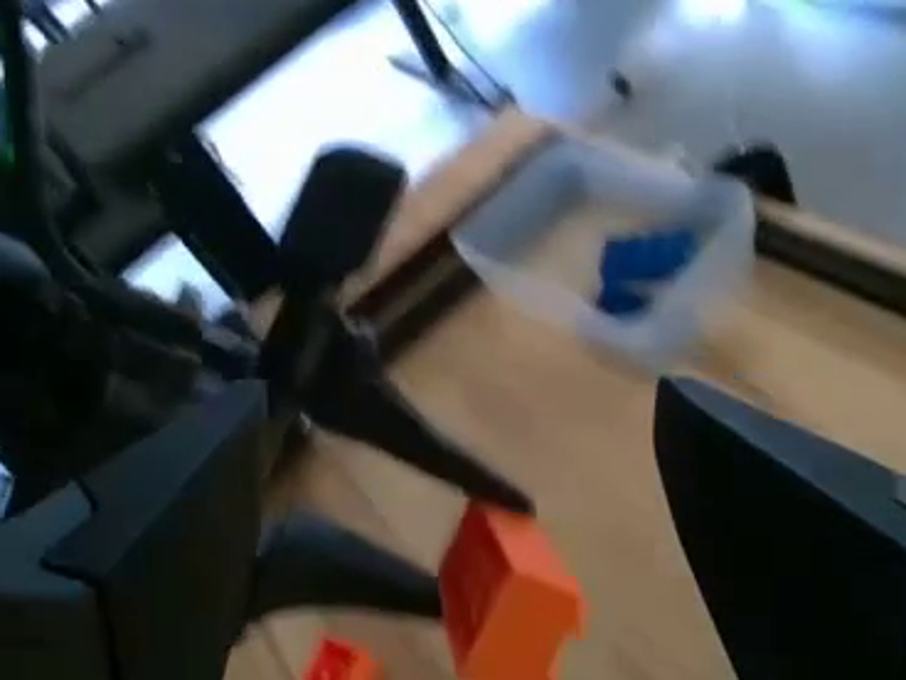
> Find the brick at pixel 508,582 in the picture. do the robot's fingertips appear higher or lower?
higher
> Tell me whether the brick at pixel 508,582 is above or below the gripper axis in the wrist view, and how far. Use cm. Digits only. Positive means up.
-9.2
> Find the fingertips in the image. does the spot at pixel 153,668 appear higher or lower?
lower
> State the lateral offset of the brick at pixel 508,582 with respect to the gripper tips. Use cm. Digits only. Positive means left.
-1.9
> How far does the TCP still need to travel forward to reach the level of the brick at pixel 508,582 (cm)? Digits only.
7.0
